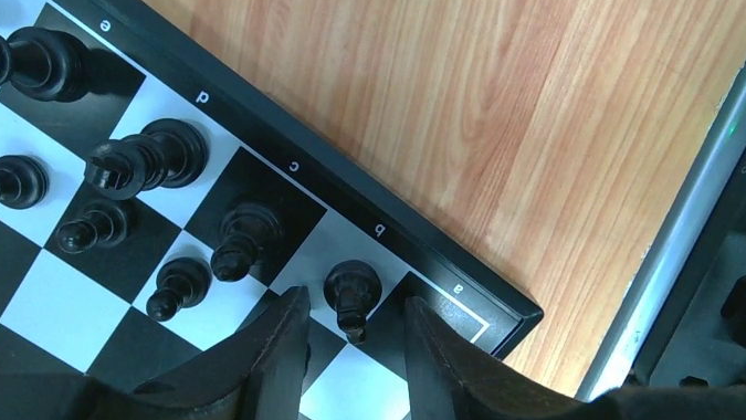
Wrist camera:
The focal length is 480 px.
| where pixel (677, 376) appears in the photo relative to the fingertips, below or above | below |
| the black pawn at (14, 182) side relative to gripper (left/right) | left |
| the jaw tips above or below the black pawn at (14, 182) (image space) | below |
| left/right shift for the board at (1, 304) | left 4 in |
